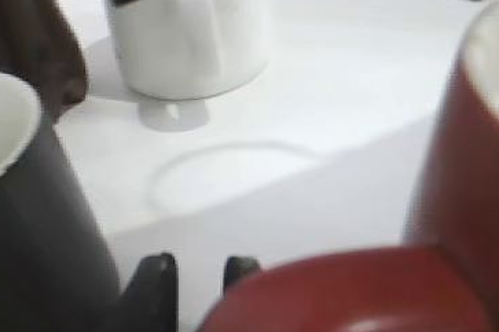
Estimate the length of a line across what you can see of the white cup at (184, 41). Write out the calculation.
Physical size ≈ 8.2 cm
Opposite edges: (117, 56), (269, 24)
Size in pixels = √((269 − 117)² + (56 − 24)²) = 155 px
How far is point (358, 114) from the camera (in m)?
0.314
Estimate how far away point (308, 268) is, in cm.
7.9
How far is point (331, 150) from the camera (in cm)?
29.6
